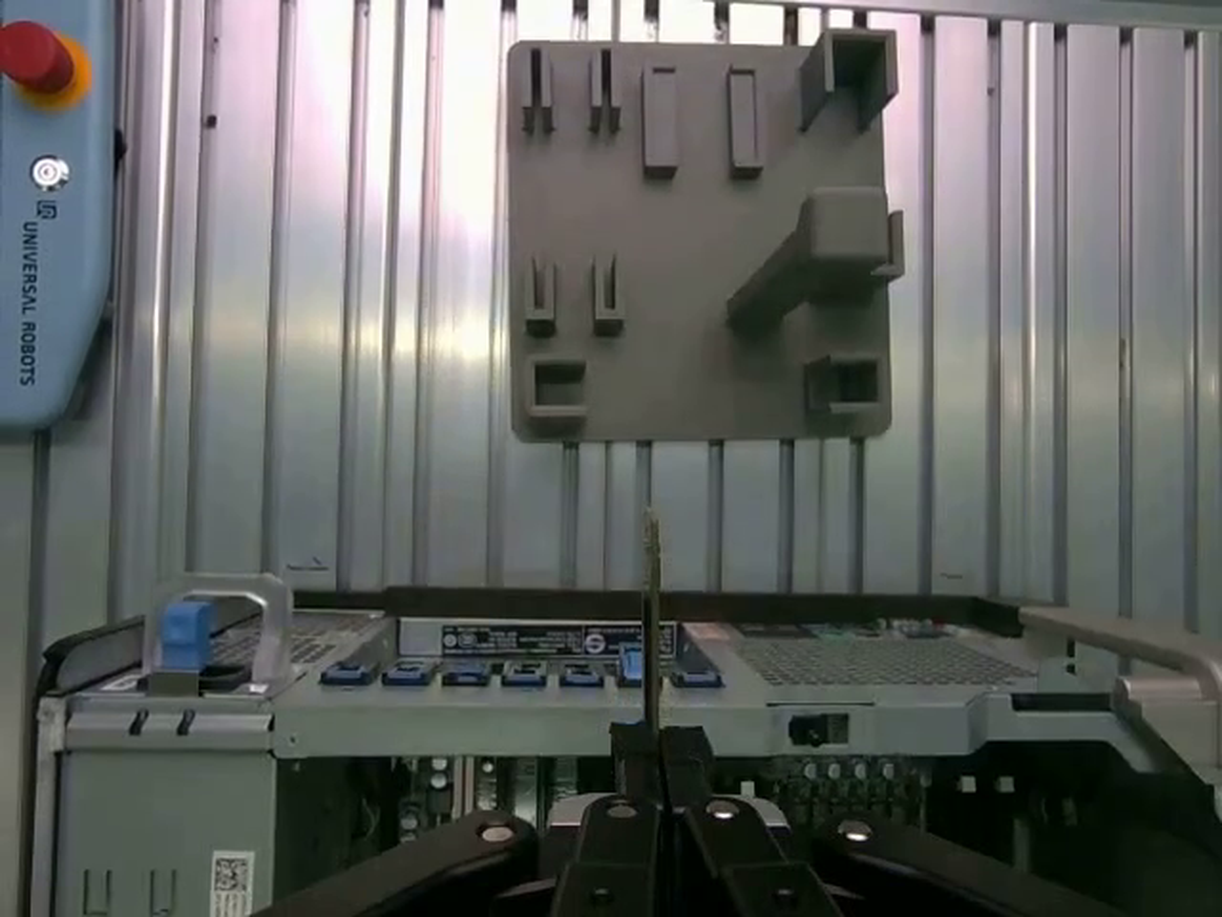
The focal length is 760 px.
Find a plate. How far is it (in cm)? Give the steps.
Pixel: (697, 365)
Opposite edges: (698, 42), (708, 441)
Apparent span = sqrt((708 - 698)^2 + (441 - 42)^2) = 399 px
Physical span ≈ 22.0 cm
Depth = focal length * physical span / apparent span = 760 * 22.0 / 399 = 41.9 cm
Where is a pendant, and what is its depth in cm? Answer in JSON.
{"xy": [48, 191], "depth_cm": 36.3}
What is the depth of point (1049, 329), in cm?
42.8
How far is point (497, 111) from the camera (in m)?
0.412
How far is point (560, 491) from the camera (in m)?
0.410
